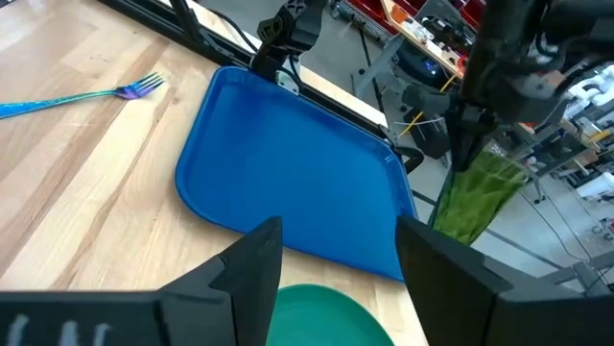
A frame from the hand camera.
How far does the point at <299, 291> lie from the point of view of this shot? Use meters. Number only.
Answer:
0.366
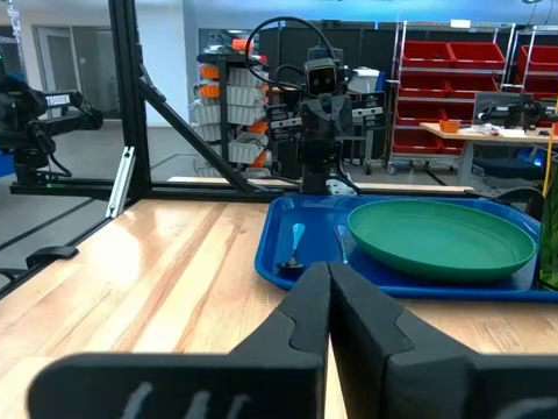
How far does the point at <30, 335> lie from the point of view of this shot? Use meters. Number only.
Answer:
0.357
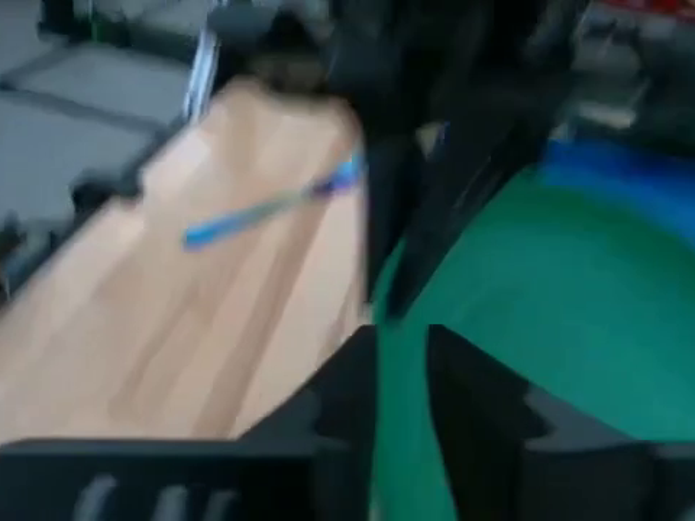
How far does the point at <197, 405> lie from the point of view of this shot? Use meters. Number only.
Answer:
0.284
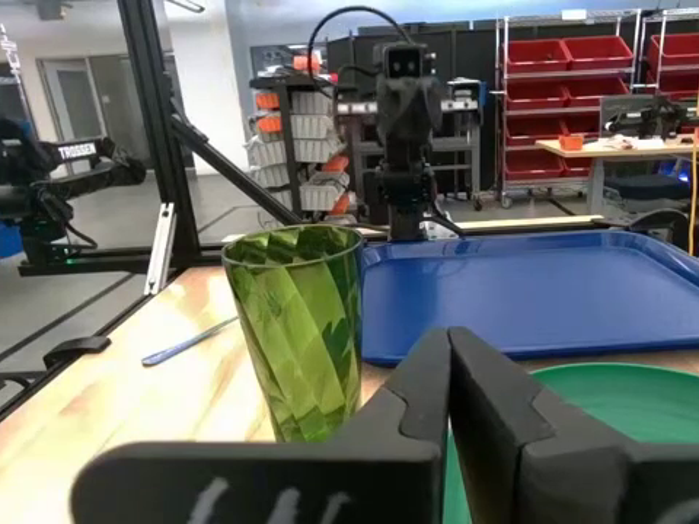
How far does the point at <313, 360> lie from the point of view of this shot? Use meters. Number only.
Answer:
0.261
